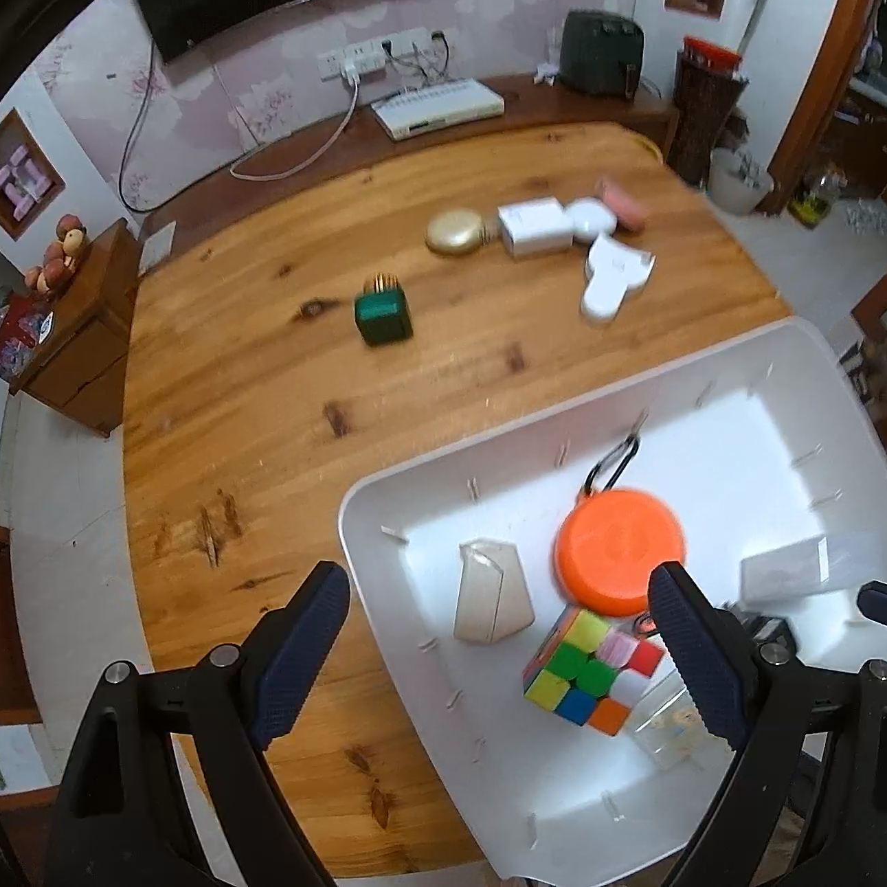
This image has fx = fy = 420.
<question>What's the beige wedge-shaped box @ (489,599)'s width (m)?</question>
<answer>roughly 0.040 m</answer>
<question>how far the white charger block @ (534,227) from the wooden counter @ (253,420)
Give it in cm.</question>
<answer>27.3 cm or so.</answer>
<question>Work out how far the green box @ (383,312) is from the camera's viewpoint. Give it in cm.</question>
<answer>Maybe 27.4 cm.</answer>
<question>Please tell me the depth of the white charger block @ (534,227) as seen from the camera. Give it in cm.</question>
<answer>Roughly 31.1 cm from the viewpoint.</answer>
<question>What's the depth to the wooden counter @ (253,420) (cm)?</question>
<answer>Roughly 28.9 cm.</answer>
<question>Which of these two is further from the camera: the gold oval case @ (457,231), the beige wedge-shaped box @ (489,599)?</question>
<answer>That would be the gold oval case.</answer>
